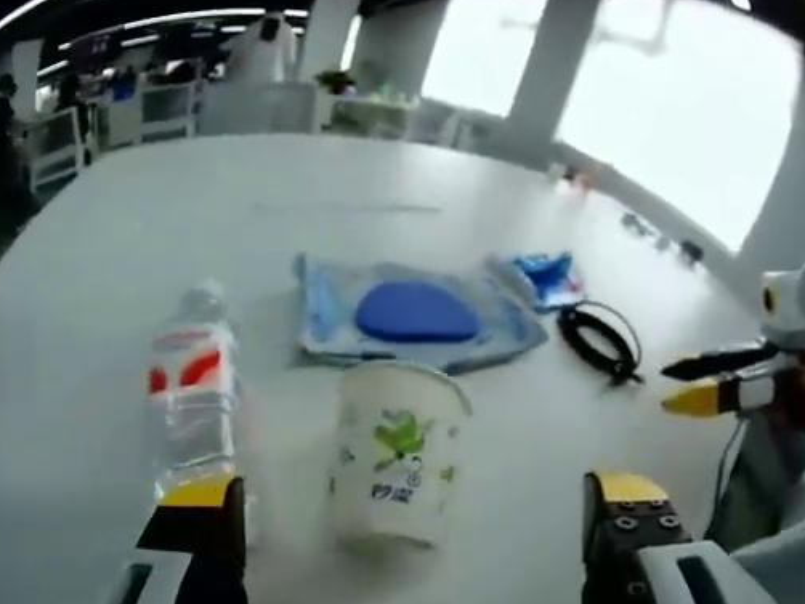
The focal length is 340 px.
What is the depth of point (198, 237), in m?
0.330
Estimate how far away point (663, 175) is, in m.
1.754
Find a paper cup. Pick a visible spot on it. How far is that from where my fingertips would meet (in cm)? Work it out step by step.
Where the fingertips would meet: at (396, 466), depth: about 12.4 cm
Paper cup: at (404, 412), depth: about 14.8 cm
Forward = object depth - fingertip depth = 14.8 - 12.4 = 2.4 cm
Right of the fingertips: about 0.3 cm
Down from the fingertips: about -1.6 cm
Distance = sqrt(forward^2 + right^2 + down^2) = sqrt(2.4^2 + 0.3^2 + (-1.6)^2) = 2.9 cm
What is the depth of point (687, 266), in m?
0.954
